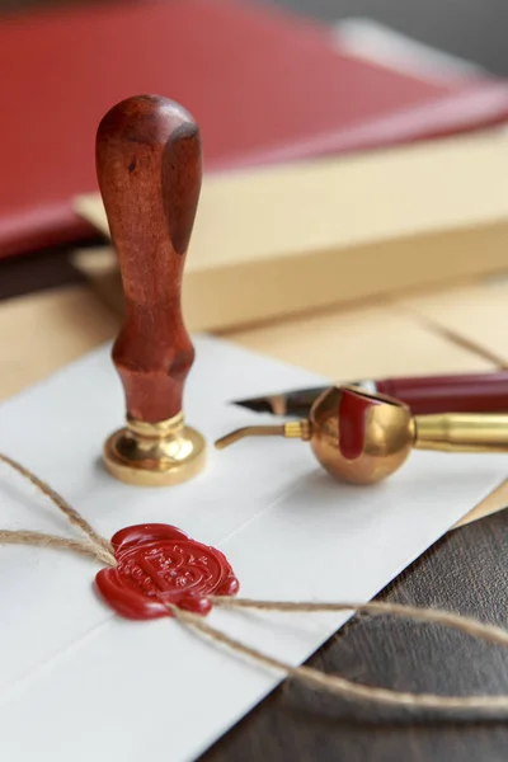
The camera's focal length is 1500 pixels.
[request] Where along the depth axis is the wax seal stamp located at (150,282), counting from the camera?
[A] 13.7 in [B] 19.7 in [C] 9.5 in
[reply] A
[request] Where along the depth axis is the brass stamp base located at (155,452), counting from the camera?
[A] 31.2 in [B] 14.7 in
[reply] B
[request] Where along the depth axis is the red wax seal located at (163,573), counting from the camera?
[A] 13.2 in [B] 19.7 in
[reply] A
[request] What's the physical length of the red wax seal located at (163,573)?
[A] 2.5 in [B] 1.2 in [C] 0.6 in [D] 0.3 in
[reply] B
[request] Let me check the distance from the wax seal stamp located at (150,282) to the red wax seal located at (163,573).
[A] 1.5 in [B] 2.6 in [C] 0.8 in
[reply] B
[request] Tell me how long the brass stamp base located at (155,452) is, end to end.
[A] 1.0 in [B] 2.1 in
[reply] A
